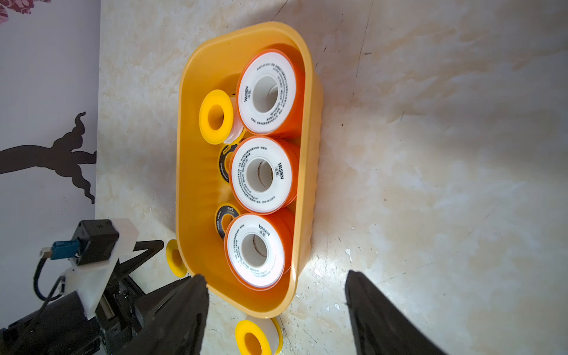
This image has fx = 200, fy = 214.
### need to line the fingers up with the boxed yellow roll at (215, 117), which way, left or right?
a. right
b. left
b

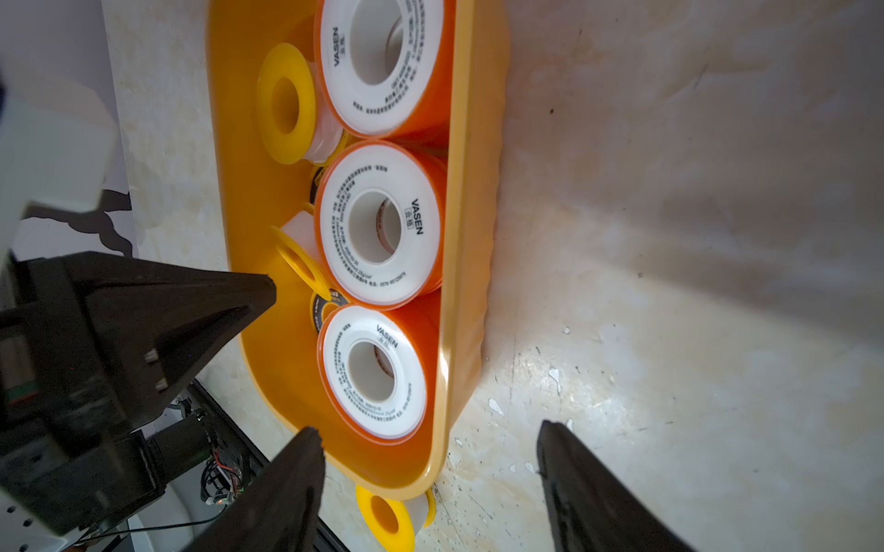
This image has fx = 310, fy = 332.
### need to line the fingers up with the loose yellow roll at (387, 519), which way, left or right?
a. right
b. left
b

